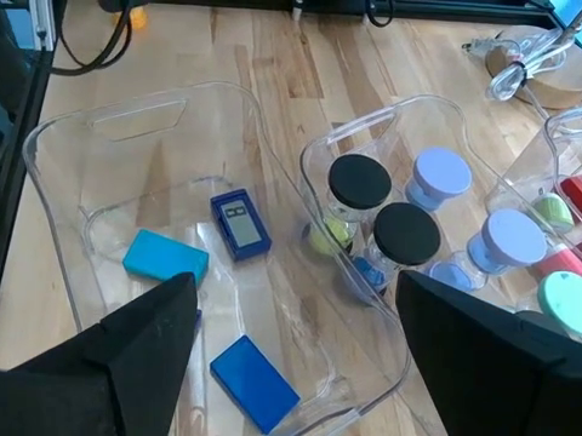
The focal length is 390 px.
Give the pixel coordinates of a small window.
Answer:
(240, 224)

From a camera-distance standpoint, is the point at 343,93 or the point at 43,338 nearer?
the point at 43,338

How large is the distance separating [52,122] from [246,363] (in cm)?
22.0

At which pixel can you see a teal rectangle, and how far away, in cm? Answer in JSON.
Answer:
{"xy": [164, 257], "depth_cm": 31.7}

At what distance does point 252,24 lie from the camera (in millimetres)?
539

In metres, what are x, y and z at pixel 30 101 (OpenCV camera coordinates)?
(-0.278, -0.125, 0.401)

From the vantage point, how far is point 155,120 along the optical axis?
311 millimetres

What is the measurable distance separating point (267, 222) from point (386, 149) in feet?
0.44

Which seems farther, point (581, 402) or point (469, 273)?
point (469, 273)

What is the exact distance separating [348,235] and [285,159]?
0.14 m

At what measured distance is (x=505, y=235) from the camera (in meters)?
0.29

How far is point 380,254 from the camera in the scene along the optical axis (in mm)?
273

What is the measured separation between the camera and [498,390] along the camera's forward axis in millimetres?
70

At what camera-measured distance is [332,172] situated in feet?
0.95

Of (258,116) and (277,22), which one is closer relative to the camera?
(258,116)

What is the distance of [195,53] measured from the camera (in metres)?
0.49

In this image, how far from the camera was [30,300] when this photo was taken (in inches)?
11.66

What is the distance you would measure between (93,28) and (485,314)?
55.4cm

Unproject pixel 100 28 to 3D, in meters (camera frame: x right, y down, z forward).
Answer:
(-0.241, -0.240, 0.479)
